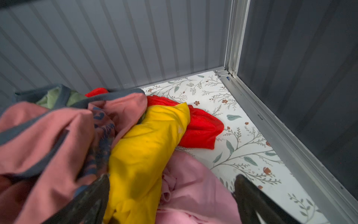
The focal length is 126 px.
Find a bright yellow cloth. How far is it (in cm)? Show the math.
Pixel: (147, 149)
Endpoints: (111, 151), (163, 169)
Size in pixels = sqrt((163 - 111)^2 + (169 - 151)^2) = 55 px
True size ≈ 7.0 cm
Depth = focal length * true size / size in pixels = 126 * 7.0 / 55 = 16.0 cm
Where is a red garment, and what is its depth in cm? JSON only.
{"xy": [201, 128], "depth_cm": 26.5}
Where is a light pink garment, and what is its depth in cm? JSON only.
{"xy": [195, 192], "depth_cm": 18.6}
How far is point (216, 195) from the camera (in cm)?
18.7
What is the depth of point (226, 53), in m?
0.46
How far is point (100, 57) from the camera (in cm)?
41.3
